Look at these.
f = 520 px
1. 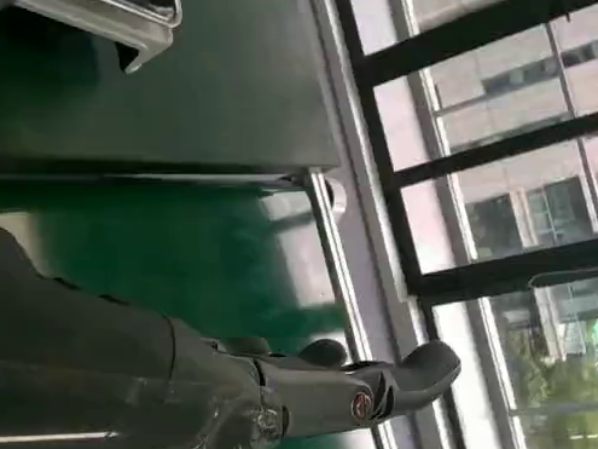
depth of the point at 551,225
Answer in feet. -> About 7.5 feet
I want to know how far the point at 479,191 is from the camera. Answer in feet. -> About 7.9 feet
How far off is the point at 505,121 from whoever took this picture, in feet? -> About 7.7 feet
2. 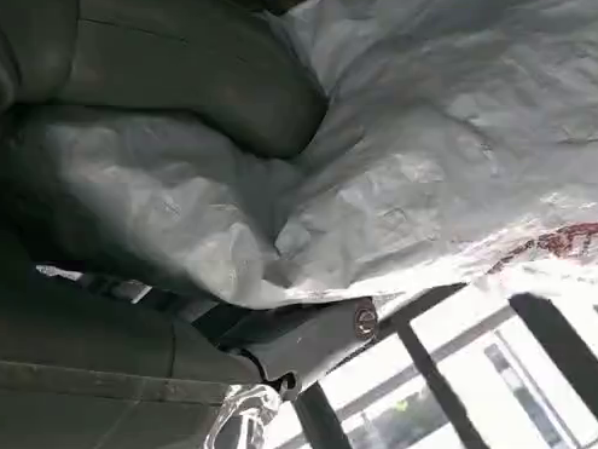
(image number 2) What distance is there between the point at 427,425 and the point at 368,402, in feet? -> About 1.0 feet
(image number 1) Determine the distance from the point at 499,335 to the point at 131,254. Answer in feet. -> About 7.5 feet
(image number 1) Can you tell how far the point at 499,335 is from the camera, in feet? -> About 7.9 feet
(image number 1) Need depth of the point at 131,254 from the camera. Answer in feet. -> About 1.6 feet
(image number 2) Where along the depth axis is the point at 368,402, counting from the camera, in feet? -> About 8.0 feet
